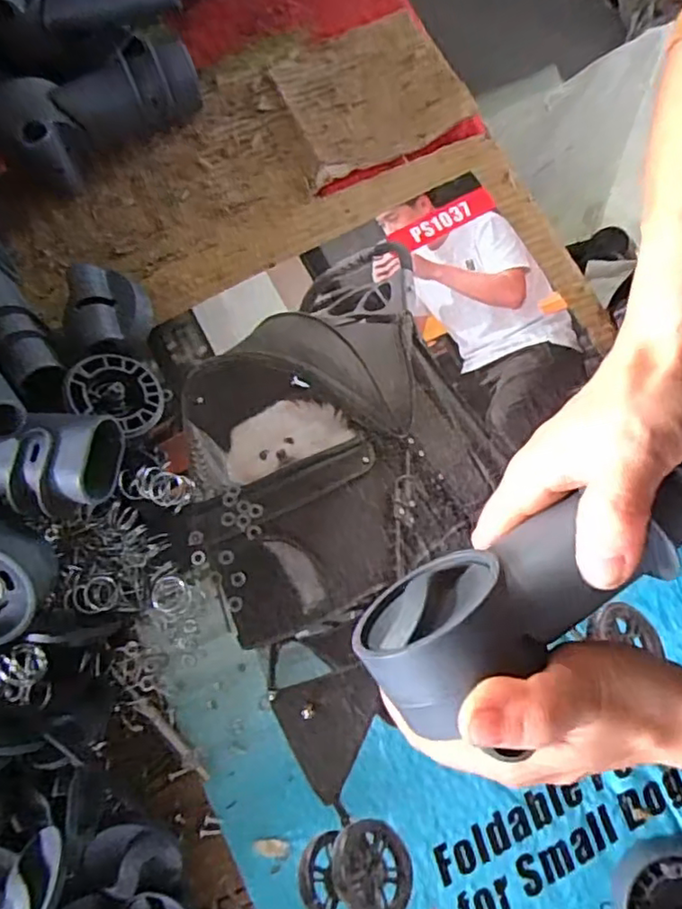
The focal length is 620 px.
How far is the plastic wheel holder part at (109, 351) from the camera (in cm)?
44.8
